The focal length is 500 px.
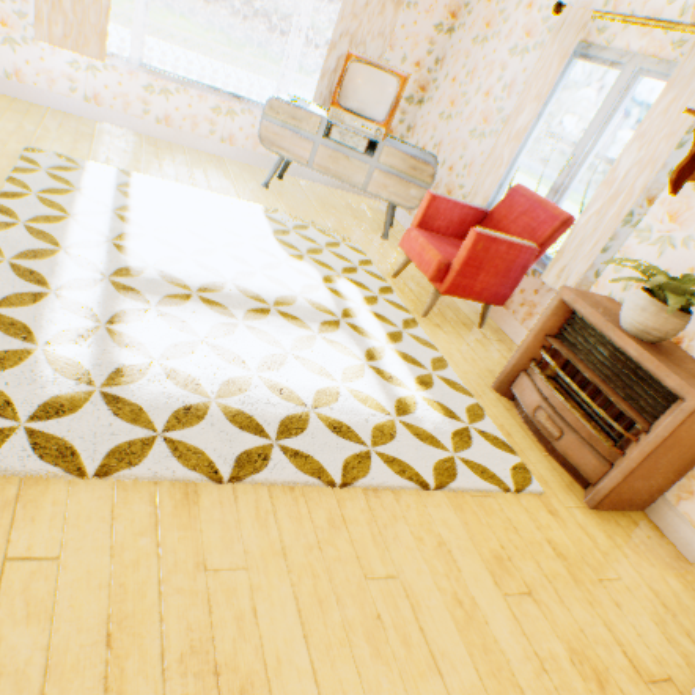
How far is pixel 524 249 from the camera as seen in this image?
4.55 metres

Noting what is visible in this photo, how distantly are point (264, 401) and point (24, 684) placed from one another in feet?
5.58

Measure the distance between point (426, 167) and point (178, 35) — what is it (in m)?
73.6

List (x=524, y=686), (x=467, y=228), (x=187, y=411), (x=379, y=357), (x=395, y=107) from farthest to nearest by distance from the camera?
1. (x=395, y=107)
2. (x=467, y=228)
3. (x=379, y=357)
4. (x=187, y=411)
5. (x=524, y=686)

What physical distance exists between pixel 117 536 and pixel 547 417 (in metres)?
2.84

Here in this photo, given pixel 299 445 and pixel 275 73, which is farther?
pixel 275 73

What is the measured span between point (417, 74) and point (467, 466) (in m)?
5.84

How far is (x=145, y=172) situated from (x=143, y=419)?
12.5 ft

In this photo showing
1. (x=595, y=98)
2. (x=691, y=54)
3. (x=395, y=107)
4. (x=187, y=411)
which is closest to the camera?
(x=187, y=411)

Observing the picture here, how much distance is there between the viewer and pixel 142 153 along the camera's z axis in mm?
5704

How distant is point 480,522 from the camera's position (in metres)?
2.66

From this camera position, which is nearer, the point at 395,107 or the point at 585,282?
the point at 585,282

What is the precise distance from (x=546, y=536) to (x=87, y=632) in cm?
233

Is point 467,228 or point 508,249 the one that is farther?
point 467,228

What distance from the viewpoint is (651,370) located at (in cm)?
302

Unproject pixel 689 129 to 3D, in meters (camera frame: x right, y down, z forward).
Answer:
(2.38, -1.50, 4.04)

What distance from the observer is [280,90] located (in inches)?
263

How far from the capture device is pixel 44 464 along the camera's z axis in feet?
6.11

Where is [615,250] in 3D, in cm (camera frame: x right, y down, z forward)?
(209, -73, 435)

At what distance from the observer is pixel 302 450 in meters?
2.55

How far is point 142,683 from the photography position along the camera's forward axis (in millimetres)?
1395

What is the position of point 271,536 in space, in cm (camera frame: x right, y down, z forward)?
(-33, 81, 205)

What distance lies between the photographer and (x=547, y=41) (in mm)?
5253
